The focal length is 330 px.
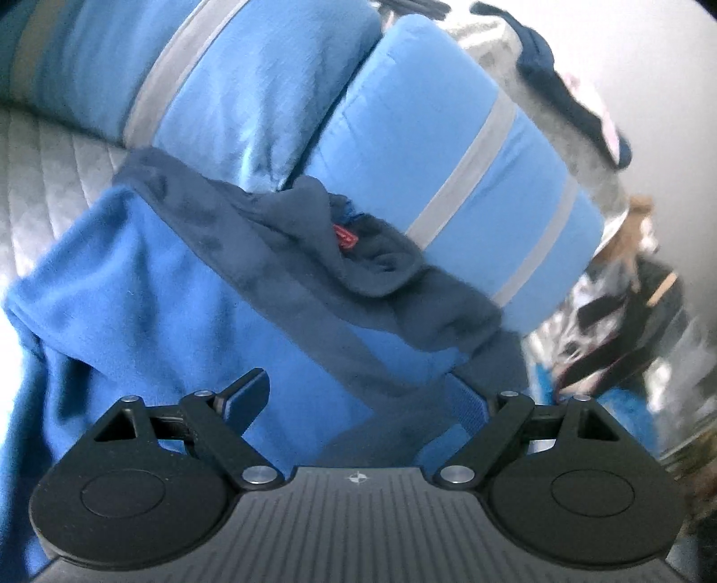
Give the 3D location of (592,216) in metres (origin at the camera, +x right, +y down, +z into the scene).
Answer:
(0.462, -0.164, 0.535)

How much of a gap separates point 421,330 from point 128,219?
340 mm

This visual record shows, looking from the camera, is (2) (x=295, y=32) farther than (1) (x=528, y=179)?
No

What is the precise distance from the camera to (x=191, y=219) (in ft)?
0.824

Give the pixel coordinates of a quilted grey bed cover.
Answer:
[49, 189]

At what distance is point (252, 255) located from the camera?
0.288 meters

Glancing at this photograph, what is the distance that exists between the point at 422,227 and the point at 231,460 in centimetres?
42.1

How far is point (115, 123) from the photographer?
27.1 cm

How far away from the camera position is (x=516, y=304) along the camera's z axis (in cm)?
55.4

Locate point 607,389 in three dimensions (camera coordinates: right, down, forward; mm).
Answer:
(514, 186, 537)

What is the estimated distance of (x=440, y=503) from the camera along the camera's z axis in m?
0.052

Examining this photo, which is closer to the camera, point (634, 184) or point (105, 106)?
point (105, 106)

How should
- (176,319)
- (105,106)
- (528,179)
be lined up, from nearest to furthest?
1. (176,319)
2. (105,106)
3. (528,179)

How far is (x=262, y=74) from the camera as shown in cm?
29.4

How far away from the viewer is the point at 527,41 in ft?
1.322

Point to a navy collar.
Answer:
(313,250)

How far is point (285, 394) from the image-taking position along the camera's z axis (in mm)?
238

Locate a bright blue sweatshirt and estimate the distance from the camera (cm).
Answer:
(188, 314), 20.7 cm

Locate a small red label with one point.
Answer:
(343,237)

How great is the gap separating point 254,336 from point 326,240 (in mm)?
127

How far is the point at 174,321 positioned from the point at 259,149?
0.762 feet
